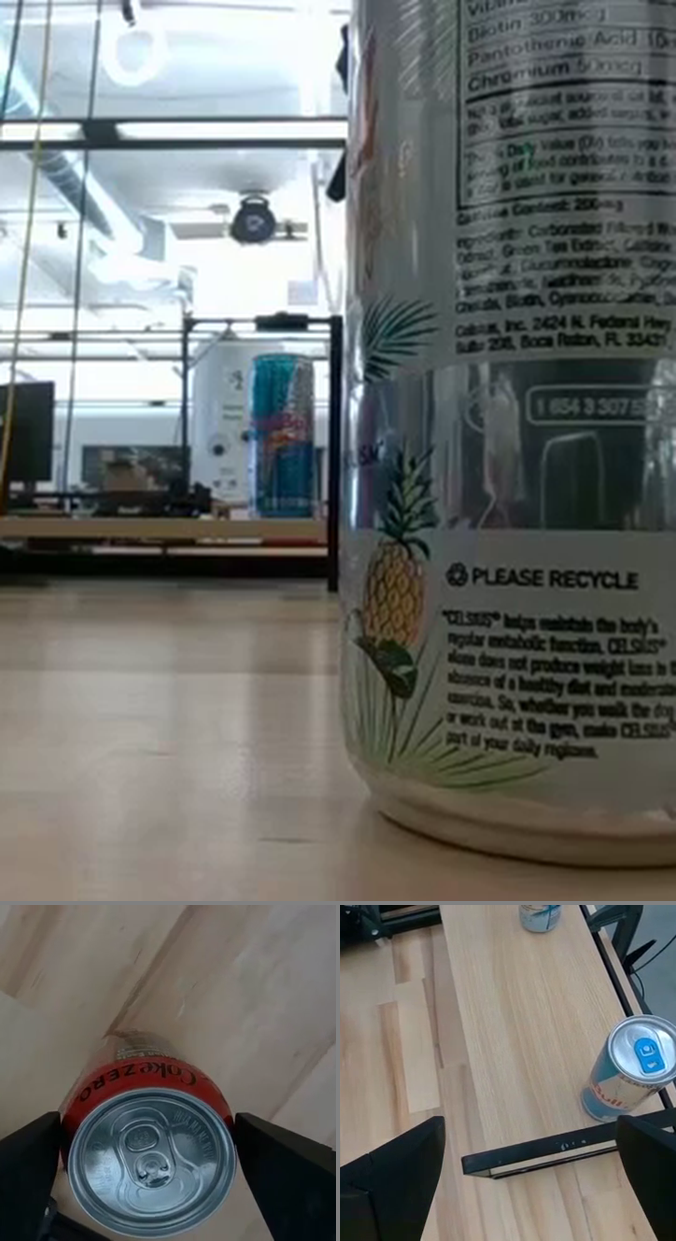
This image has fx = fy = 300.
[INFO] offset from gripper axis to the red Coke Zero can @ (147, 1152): left by 3 mm / down by 3 mm
